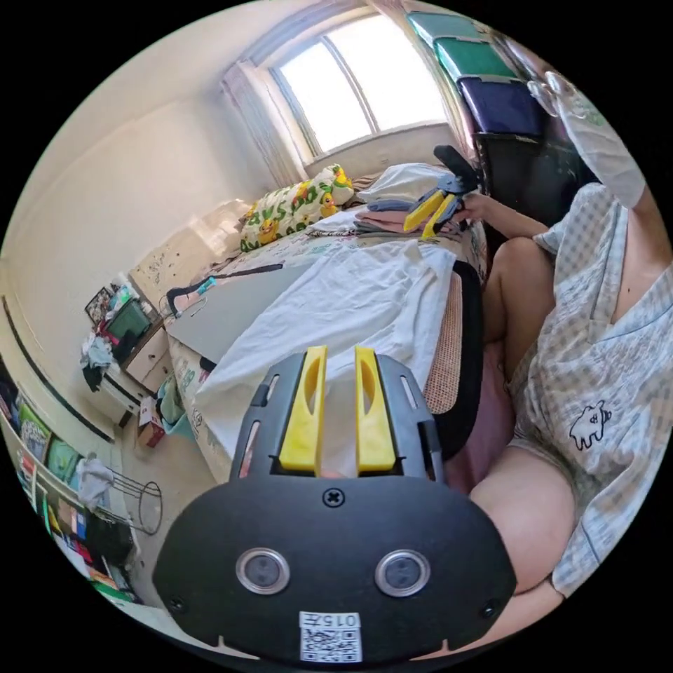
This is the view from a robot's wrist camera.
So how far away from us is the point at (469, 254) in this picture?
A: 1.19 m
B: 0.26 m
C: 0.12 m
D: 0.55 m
D
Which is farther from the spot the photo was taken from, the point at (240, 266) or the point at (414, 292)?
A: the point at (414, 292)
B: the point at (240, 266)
B
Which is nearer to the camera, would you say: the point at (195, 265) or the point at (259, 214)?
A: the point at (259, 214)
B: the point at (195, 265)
A
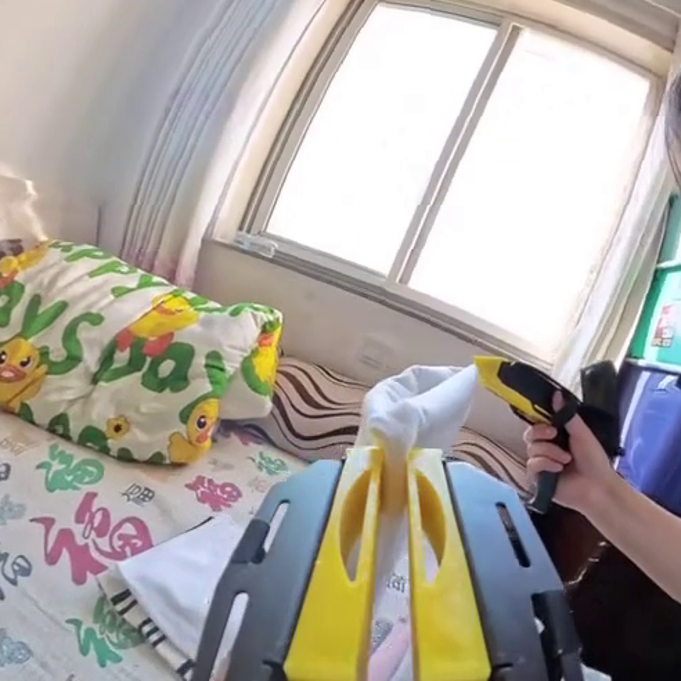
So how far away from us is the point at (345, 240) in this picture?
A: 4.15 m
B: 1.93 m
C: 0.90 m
B
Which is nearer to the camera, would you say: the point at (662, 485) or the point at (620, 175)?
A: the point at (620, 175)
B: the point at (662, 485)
B
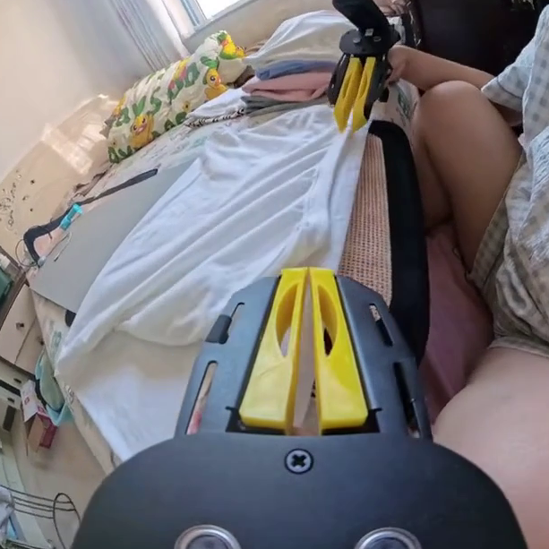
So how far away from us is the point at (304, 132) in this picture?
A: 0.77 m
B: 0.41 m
B
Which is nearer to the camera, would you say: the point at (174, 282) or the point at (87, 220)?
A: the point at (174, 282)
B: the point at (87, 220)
A
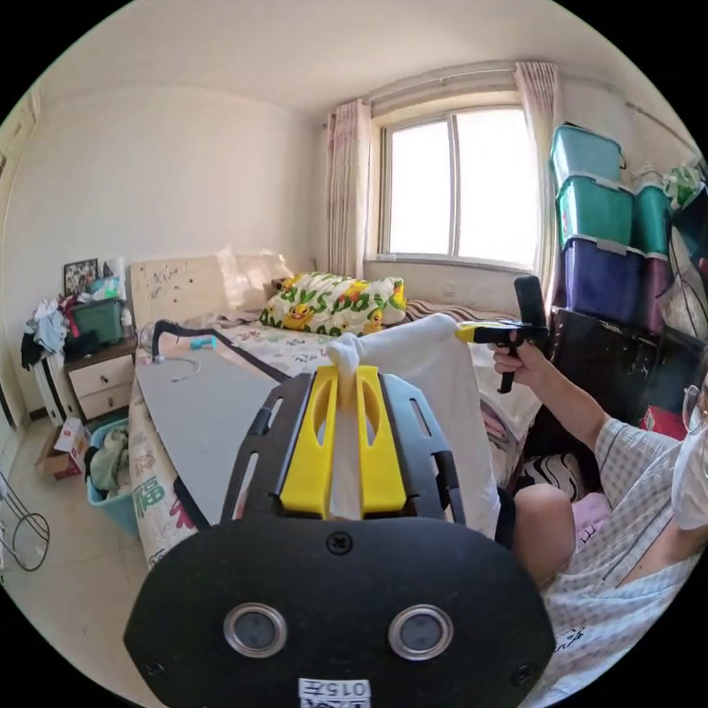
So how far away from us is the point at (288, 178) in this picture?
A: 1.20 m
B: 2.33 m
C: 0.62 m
B
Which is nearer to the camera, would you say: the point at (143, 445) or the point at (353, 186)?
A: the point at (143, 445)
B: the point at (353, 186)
A
